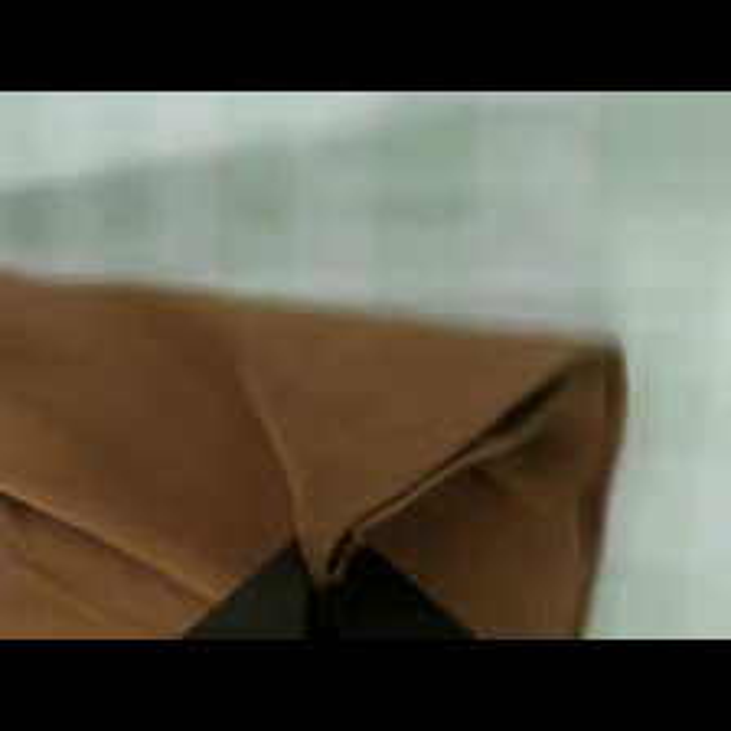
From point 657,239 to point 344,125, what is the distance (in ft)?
0.386

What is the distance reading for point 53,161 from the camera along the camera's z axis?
0.372 metres

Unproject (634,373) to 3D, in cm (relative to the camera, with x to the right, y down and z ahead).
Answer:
(10.0, -1.0, 23.6)

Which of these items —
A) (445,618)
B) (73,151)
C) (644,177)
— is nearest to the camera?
(445,618)

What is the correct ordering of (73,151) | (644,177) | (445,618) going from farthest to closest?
1. (73,151)
2. (644,177)
3. (445,618)

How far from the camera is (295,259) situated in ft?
0.987

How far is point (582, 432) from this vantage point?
0.247 m

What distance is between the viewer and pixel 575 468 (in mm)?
249

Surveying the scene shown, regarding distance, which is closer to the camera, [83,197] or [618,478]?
[618,478]

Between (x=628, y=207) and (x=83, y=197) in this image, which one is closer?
(x=628, y=207)

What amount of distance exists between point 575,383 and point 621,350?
18mm

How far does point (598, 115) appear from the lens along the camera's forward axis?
0.225 meters

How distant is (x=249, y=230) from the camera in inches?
12.24

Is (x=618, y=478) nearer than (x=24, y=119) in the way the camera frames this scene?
Yes

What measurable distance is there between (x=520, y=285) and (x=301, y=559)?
131 mm

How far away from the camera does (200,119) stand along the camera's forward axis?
0.314m

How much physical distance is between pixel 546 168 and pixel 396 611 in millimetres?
159

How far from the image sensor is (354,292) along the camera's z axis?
28.8 centimetres

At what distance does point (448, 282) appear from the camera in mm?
265

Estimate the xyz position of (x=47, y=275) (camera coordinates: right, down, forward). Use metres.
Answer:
(-0.142, -0.069, 0.393)

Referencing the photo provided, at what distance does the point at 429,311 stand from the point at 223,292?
100 mm

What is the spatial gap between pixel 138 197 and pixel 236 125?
0.214 ft

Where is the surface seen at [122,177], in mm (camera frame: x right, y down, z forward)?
(-90, -106, 347)
